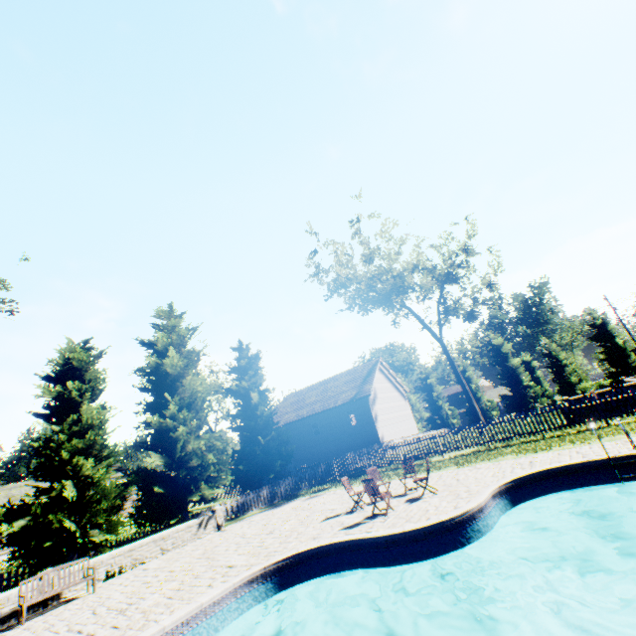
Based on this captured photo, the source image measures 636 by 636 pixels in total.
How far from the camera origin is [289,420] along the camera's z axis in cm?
3919

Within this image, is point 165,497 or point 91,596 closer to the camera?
point 91,596

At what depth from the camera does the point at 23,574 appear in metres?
12.7

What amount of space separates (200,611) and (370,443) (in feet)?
90.5

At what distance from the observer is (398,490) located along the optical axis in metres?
12.9

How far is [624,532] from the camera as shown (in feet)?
29.2

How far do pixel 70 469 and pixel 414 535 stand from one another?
47.0ft

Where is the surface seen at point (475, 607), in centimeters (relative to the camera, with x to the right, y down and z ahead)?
(362, 666, 732)

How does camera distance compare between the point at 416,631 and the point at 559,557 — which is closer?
the point at 416,631

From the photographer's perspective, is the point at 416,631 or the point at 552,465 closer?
the point at 416,631

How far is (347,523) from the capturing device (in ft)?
33.3

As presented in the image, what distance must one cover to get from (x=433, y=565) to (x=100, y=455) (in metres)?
15.1

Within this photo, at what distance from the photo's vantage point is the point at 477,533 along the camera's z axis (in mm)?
8062

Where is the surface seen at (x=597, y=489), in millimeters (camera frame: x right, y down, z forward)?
(8240, 5049, 9367)

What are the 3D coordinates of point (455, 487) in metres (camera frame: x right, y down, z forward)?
(4.70, 5.79, 10.86)

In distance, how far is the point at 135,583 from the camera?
9.98 metres

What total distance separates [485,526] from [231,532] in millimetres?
10766

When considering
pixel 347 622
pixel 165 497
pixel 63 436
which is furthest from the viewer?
pixel 165 497

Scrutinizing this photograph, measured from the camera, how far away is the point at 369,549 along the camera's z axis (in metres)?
8.16

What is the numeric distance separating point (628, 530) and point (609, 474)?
1.43 meters

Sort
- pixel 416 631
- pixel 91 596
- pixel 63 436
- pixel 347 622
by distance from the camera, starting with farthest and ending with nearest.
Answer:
pixel 63 436, pixel 91 596, pixel 347 622, pixel 416 631

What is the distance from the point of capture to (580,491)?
9.56 metres

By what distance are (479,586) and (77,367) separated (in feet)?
59.2
